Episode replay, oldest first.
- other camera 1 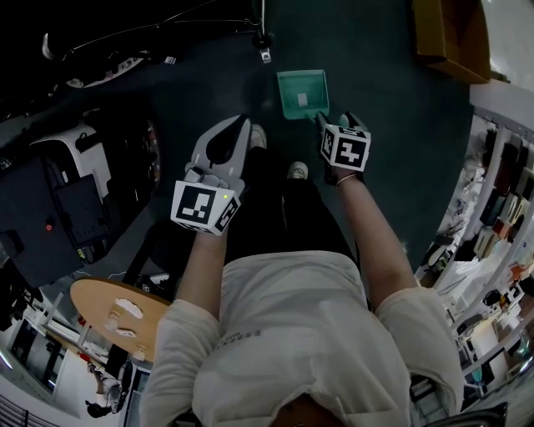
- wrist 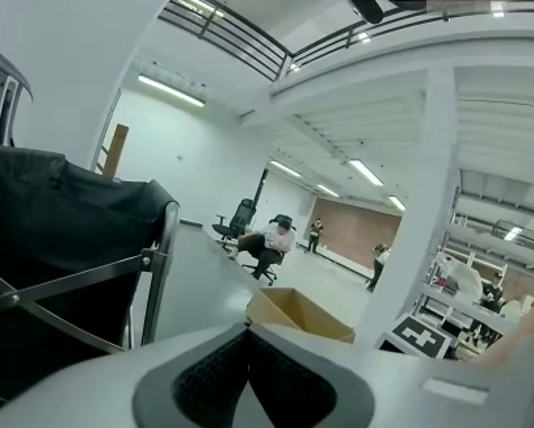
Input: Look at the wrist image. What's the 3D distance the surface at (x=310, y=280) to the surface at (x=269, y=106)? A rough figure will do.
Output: 3.2 metres
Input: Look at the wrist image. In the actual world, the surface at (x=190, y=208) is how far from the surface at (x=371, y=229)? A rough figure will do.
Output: 4.5 metres
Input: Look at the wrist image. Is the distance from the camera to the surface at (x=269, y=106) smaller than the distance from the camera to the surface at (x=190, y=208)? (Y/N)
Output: Y
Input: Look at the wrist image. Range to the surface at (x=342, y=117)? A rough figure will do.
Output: 3.0 metres
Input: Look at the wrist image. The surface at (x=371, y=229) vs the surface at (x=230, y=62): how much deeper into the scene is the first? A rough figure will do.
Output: 2.5 metres
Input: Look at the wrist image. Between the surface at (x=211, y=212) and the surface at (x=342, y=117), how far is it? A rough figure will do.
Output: 3.0 metres
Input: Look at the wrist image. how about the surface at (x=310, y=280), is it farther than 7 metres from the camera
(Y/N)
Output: N
